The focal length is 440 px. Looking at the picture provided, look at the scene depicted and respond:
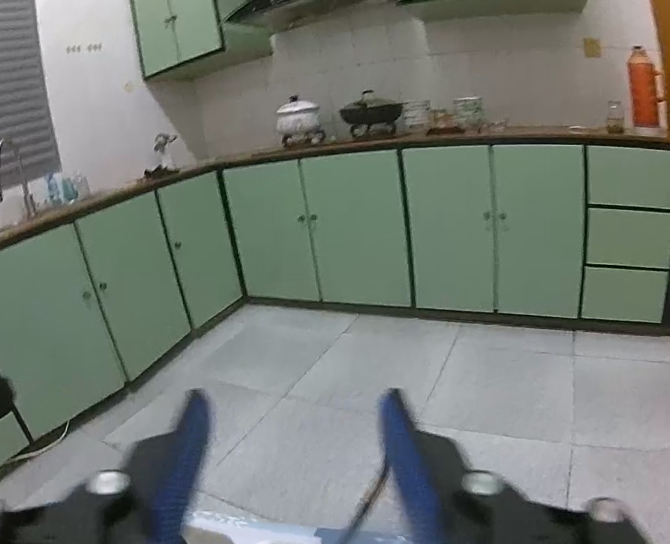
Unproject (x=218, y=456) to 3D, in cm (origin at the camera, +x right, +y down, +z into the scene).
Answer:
(-35.2, 57.0, 123.3)

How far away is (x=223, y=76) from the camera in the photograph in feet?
8.22

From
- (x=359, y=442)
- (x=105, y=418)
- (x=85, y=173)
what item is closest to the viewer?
(x=359, y=442)

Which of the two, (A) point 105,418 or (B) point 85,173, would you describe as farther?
(B) point 85,173

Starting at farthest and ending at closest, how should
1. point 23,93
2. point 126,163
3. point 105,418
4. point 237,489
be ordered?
point 126,163 → point 23,93 → point 105,418 → point 237,489

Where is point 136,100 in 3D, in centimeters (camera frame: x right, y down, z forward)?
(-112.2, -101.3, 221.2)

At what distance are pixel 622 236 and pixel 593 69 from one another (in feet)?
2.80

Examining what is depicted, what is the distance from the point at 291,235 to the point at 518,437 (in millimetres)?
1360

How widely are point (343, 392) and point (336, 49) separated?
5.726 ft

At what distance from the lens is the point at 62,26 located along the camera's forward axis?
66.94 inches

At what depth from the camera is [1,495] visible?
3.330 feet

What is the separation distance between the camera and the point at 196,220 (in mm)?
1981

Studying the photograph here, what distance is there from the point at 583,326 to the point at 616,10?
1.47 metres

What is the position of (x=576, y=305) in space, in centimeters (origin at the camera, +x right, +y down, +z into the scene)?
(97.6, 12.1, 156.7)

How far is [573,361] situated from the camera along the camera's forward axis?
1.42m

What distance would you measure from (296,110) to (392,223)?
756mm

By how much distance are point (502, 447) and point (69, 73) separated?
2496mm

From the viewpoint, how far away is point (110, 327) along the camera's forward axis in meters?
1.52

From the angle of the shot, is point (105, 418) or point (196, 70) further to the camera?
point (196, 70)

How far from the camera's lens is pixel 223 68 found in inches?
95.86

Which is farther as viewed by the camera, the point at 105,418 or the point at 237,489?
the point at 105,418

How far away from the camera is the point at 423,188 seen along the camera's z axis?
5.568 feet

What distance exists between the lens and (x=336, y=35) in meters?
2.12
